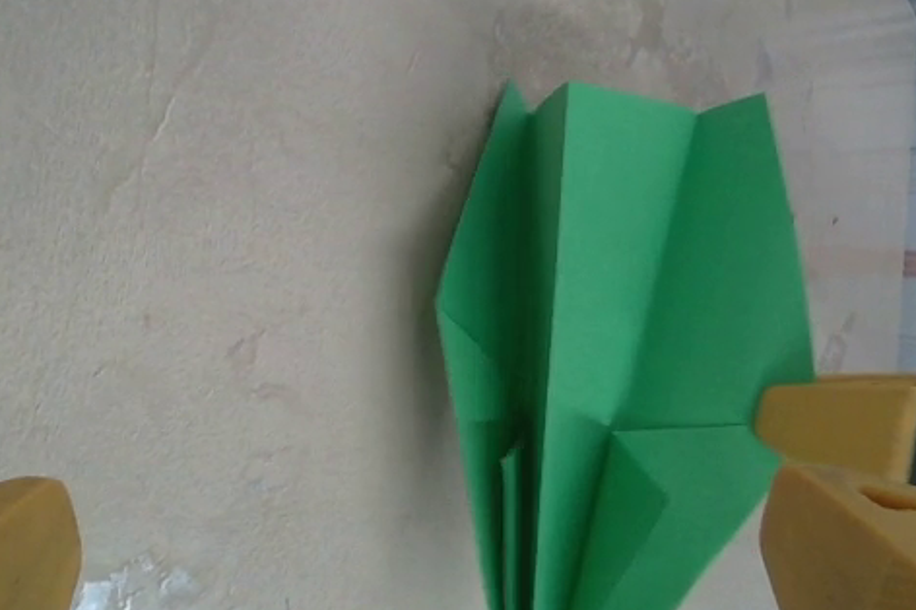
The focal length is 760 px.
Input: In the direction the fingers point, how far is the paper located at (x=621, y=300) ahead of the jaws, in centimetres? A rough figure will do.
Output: I'd say 12 centimetres.
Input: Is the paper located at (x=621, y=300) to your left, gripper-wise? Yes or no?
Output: no
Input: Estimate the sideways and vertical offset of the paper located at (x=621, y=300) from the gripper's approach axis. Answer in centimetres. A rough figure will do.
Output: It's 6 centimetres right and 4 centimetres down in the gripper's frame.
